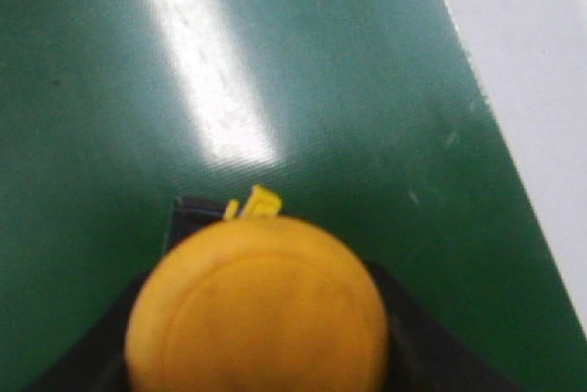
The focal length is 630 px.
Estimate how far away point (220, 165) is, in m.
0.163
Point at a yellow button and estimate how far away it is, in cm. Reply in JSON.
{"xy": [255, 350], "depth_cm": 8.5}
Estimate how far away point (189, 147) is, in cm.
16.3
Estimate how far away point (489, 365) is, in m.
0.081
